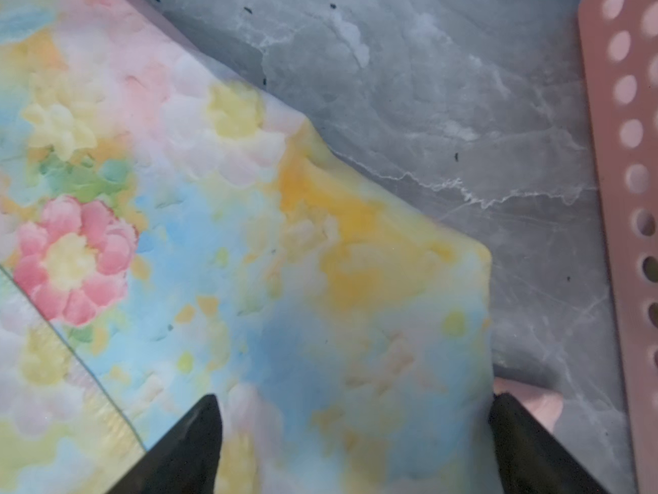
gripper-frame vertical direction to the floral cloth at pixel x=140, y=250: Up.
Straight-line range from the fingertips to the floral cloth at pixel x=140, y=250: 9.3cm.
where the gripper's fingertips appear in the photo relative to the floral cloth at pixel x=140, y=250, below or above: Below.
